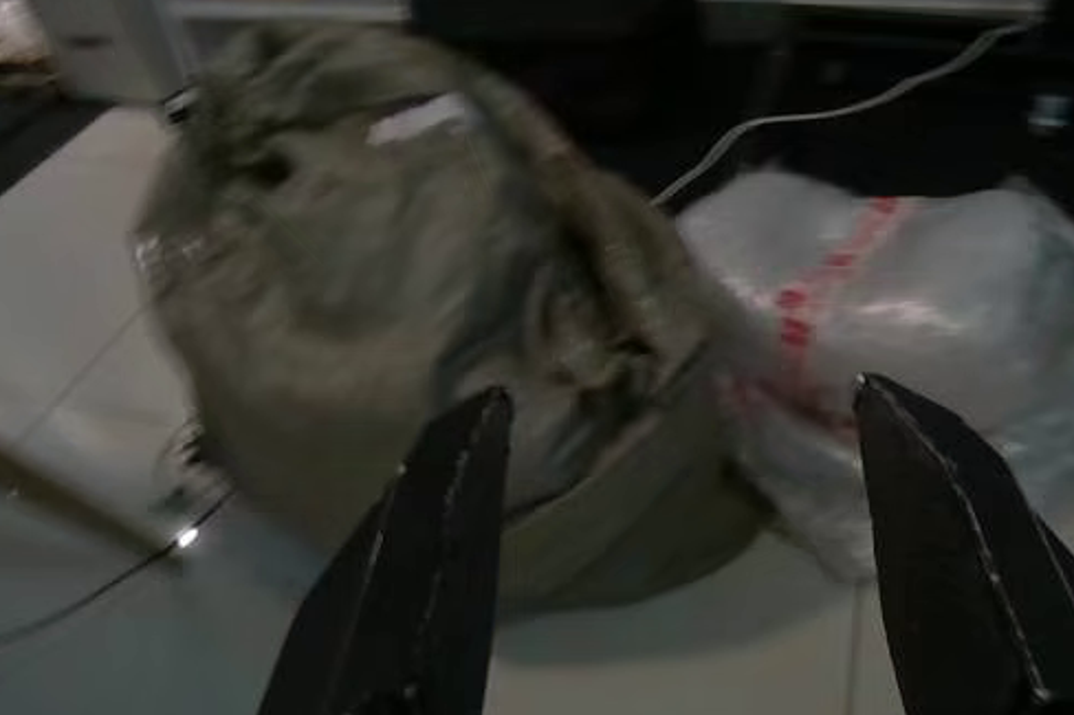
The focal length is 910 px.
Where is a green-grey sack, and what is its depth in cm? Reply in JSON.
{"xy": [377, 240], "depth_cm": 72.5}
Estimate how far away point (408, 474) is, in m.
0.090
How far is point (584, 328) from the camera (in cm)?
75.0
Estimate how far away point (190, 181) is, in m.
0.824
